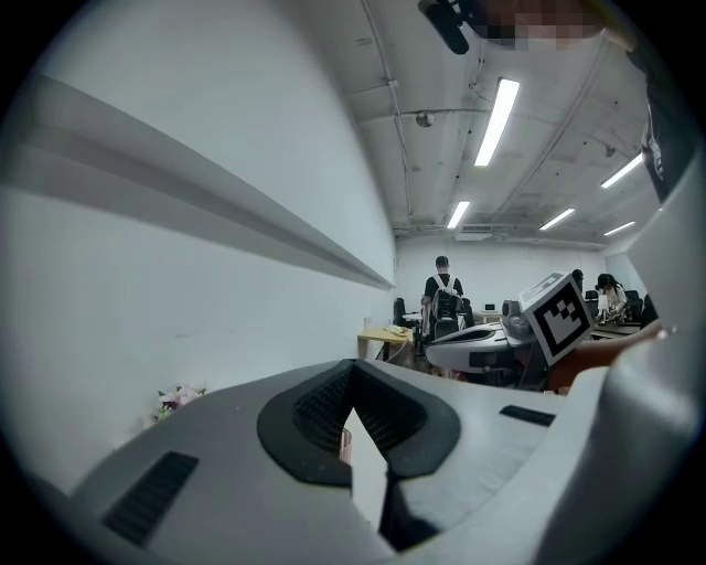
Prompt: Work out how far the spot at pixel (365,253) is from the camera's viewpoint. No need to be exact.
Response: Looks like 158 centimeters.

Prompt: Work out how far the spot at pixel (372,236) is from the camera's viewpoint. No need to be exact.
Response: Looks like 190 centimeters.

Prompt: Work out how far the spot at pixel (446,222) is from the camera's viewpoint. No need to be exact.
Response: Looks like 409 centimeters.

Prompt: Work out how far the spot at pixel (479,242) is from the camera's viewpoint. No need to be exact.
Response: Looks like 421 centimeters.

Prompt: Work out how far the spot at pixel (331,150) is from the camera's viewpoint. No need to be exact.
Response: Looks like 89 centimeters.

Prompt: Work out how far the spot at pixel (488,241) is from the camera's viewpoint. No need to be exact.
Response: Looks like 412 centimeters.

